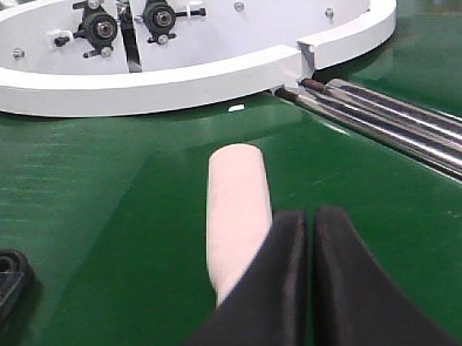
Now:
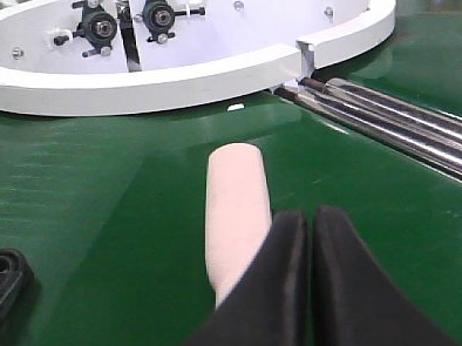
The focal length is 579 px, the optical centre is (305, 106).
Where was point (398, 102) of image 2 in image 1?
[398, 103]
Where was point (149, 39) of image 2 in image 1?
[150, 40]
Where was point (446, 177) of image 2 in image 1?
[445, 178]
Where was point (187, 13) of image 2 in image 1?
[187, 14]
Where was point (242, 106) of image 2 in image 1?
[242, 106]
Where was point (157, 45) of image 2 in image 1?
[158, 46]
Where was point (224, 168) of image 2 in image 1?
[225, 168]
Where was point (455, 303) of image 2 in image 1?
[455, 303]
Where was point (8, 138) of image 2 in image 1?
[9, 139]
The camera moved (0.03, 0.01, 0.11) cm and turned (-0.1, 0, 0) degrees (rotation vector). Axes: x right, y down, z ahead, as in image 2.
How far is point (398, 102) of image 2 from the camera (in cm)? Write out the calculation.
Match in image 1: (398, 103)
Lens distortion: small
With the camera's turn undone = (398, 103) rotated by (0.1, 0, 0) degrees = (398, 102)
Shift in x = 398 − 398 = 0 px, too small to triangulate
Depth ≈ 61.3 cm
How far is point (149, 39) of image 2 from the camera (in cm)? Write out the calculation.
Match in image 1: (150, 40)
Lens distortion: small
With the camera's turn undone = (150, 40) rotated by (0.1, 0, 0) degrees = (150, 39)
Shift in x = 150 − 149 = 1 px, too small to triangulate
Depth ≈ 111.7 cm
